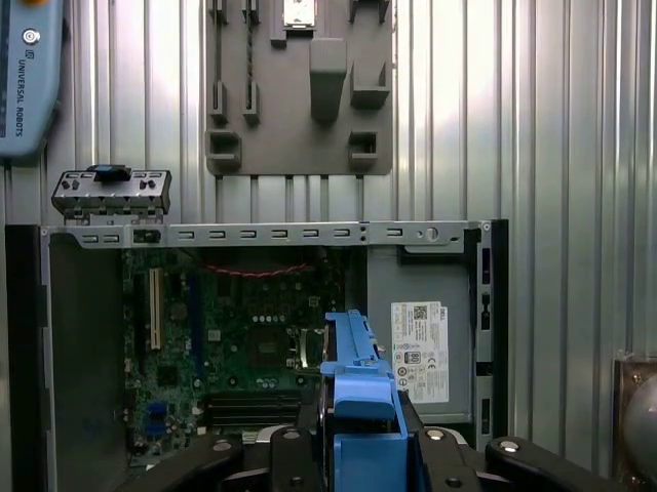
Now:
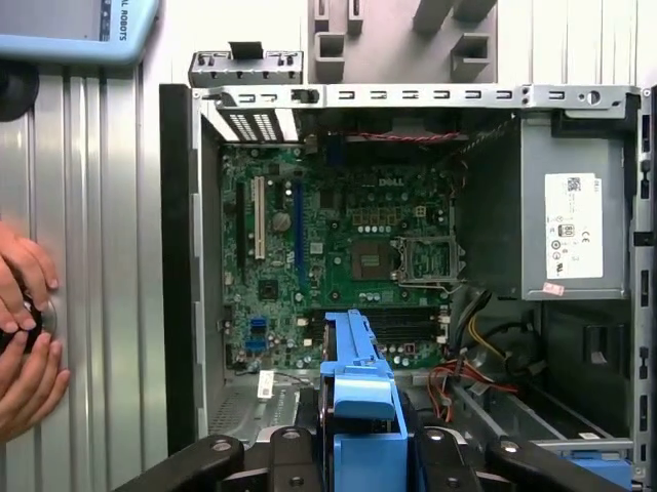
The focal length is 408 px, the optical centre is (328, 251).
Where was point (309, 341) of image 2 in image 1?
[203, 429]
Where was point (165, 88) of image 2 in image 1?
[12, 229]
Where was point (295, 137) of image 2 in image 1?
hidden
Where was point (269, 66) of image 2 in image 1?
[131, 189]
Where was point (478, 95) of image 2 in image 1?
[316, 233]
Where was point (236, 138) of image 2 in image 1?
hidden
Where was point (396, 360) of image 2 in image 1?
hidden
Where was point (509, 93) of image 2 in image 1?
[347, 231]
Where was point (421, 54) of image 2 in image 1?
[322, 141]
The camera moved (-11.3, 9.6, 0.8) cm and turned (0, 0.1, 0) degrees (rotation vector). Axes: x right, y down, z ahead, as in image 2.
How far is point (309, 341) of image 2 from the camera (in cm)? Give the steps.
Same point in image 1: (203, 429)
Lens distortion: small
Corrected for the turn = (203, 429) rotated by (0, -0.1, 0) degrees = (202, 429)
Disparity in x = 202 − 309 = -107 px
Pixels from centre = 202 − 328 = -126 px
Depth = (focal length × move right − pixels from centre × move ahead) ÷ disparity = (408 × (-11.3) − (-126) × 0.8) ÷ (-107) = (-4610.4 − (-100.8)) ÷ (-107) = -4509.6 ÷ (-107) = 42.1 cm
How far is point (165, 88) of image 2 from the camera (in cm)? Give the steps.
Same point in image 1: (12, 229)
Lens distortion: small
Corrected for the turn = (12, 229) rotated by (0, -0.1, 0) degrees = (11, 229)
Disparity in x = 11 − 165 = -154 px
Pixels from centre = 11 − 328 = -317 px
Depth = (focal length × move right − pixels from centre × move ahead) ÷ disparity = (408 × (-11.3) − (-317) × 0.8) ÷ (-154) = (-4610.4 − (-253.6)) ÷ (-154) = -4356.8 ÷ (-154) = 28.3 cm
